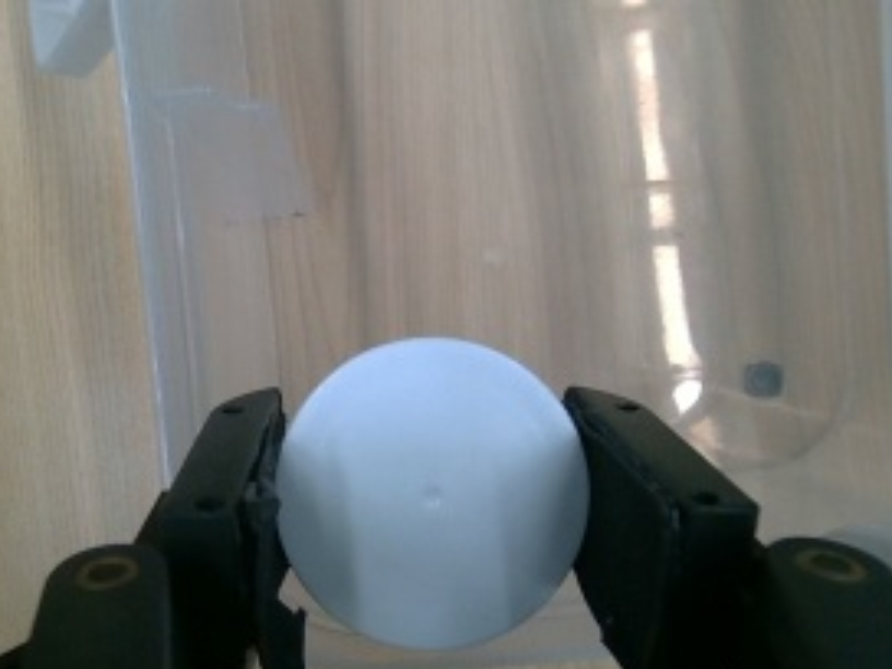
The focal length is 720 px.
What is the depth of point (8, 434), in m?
0.220
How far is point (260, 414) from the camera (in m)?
0.097
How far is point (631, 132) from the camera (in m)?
0.212
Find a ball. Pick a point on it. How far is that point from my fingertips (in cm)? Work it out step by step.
Where the fingertips would meet: at (419, 435), depth ≈ 11.2 cm
Ball: at (431, 490), depth ≈ 8.9 cm
Ahead = object depth - fingertip depth = 8.9 - 11.2 = -2.3 cm
Right of the fingertips ≈ 0.0 cm
Down from the fingertips ≈ 0.6 cm
Total distance = √(ahead² + right² + down²) = √((-2.3)² + 0.0² + 0.6²) = 2.4 cm
